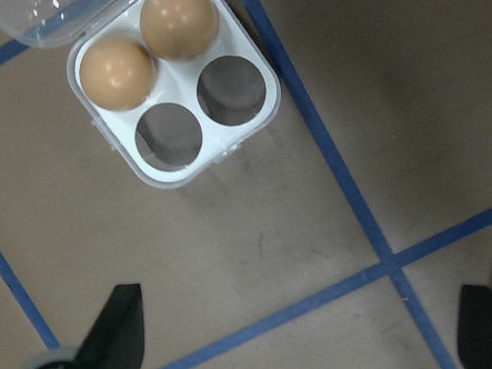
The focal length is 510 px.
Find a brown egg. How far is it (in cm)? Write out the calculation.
Location: (178, 19)
Edges: (140, 21), (218, 21)
Span in the image = 218 - 140 = 78 px
True span ≈ 4.1 cm
Distance from the camera = focal length * true span / span in the image = 510 * 4.1 / 78 = 26.8 cm
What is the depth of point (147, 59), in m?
0.28
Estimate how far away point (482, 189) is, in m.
0.32
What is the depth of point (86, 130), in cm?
33.9
